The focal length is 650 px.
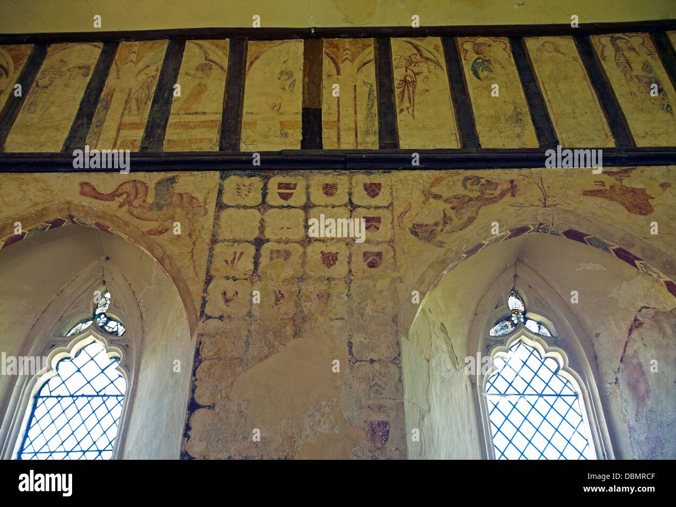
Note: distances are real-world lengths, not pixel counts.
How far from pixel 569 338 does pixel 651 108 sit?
2104 mm

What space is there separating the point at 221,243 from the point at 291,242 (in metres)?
0.52

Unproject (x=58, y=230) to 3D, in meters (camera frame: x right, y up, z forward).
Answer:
(-2.38, 0.19, 5.57)

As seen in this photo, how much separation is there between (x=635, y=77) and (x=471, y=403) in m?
3.30

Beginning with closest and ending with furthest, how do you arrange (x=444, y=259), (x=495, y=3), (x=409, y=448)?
1. (x=409, y=448)
2. (x=444, y=259)
3. (x=495, y=3)

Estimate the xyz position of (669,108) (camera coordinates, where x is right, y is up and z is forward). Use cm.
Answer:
(286, 125, 565)

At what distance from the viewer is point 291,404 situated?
4.18 m

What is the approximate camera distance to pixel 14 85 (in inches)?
234

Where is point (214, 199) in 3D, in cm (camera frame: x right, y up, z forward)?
(-97, 43, 515)

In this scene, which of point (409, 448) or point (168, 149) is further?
point (168, 149)

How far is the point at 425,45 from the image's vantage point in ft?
20.6

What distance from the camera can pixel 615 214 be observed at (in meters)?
5.00

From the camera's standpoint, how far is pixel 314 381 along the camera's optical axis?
4.27 metres

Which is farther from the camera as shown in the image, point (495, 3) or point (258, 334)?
point (495, 3)

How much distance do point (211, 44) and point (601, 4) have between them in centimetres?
380

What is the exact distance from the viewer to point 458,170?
17.4 feet

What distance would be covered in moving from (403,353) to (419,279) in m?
0.59

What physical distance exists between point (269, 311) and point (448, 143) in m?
2.13

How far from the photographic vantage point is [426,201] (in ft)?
16.8

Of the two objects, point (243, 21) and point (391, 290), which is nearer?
point (391, 290)

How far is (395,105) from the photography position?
5767 millimetres

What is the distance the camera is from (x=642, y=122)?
18.2ft

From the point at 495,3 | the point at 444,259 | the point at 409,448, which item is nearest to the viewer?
the point at 409,448
